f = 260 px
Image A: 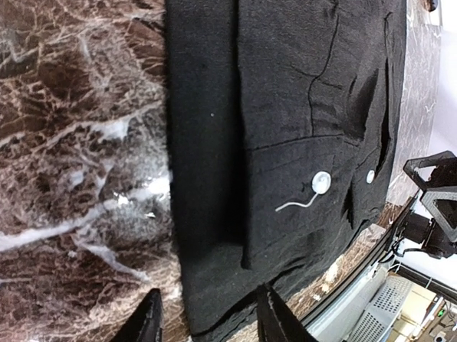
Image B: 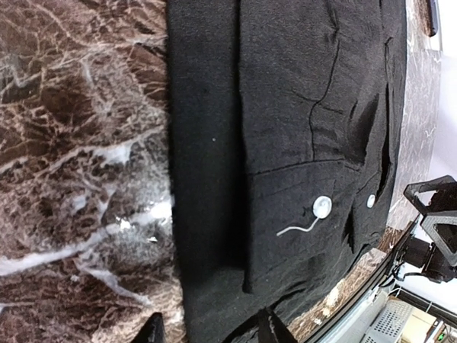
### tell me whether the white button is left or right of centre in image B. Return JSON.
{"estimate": "right"}

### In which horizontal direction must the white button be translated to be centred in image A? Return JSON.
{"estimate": "left"}

